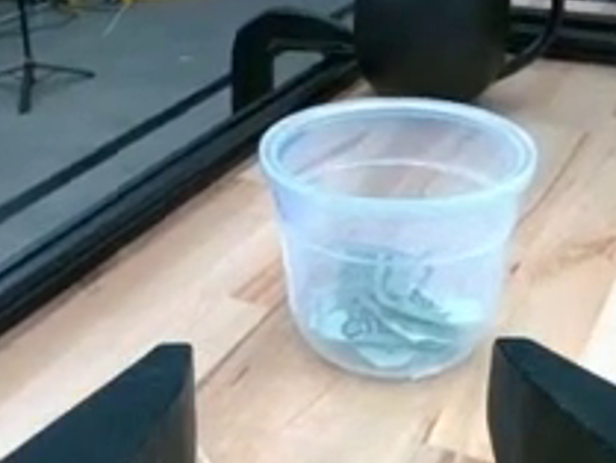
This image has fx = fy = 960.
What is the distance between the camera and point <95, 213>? around 48.7 cm
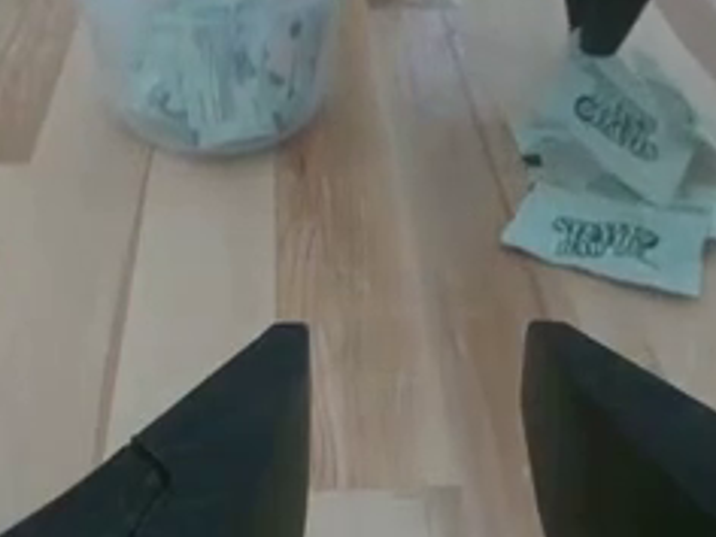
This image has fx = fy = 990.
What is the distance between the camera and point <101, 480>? around 7.0 cm
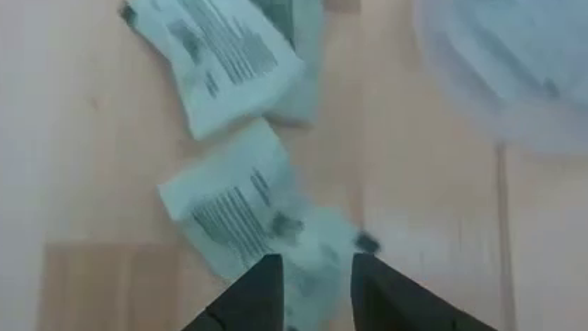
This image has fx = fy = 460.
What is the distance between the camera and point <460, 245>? around 13.6 cm
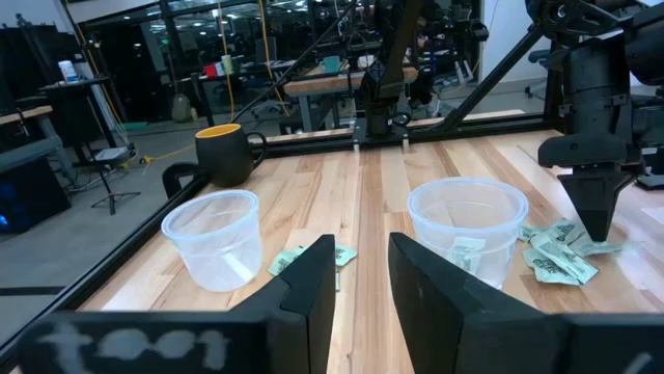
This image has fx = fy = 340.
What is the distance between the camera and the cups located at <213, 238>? around 33.2 cm
